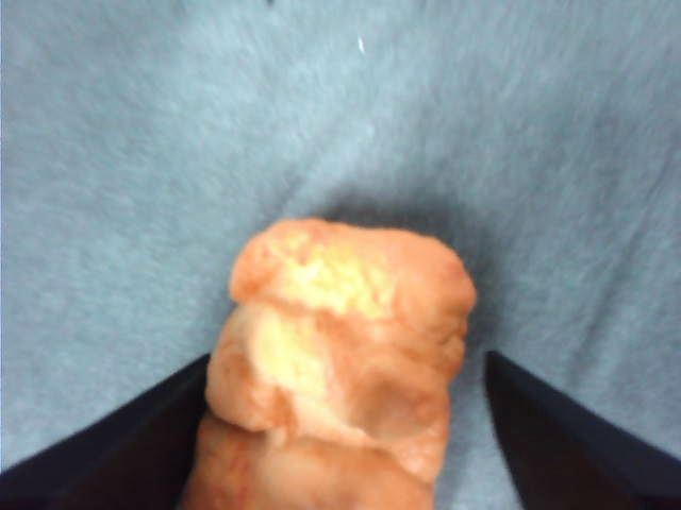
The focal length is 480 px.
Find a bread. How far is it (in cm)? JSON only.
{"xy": [336, 358], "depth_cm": 9.5}
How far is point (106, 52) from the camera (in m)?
0.147
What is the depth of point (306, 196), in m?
0.141
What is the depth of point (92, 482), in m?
0.073
